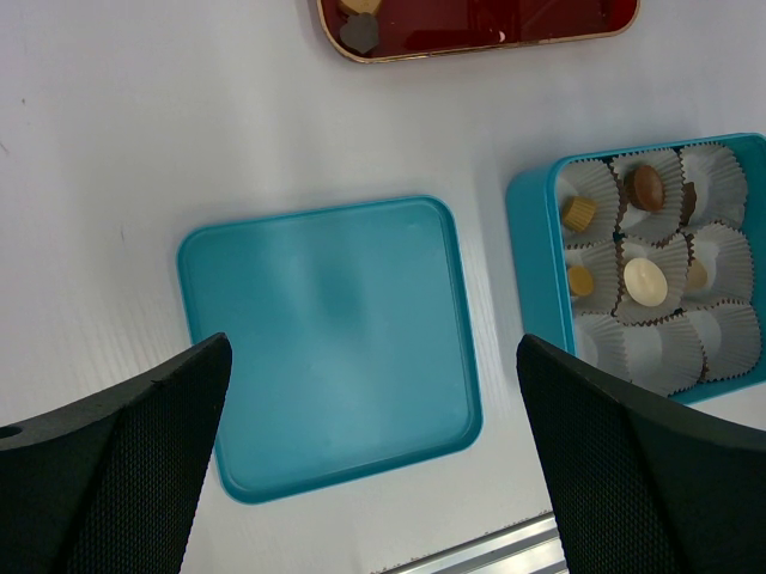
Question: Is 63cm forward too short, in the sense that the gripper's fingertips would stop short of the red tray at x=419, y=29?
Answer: no

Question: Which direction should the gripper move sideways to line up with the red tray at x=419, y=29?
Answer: right

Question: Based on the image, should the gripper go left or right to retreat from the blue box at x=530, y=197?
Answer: left

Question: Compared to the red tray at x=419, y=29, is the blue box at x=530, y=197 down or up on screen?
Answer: down

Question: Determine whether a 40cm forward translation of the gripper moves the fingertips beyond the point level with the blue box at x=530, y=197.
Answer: yes

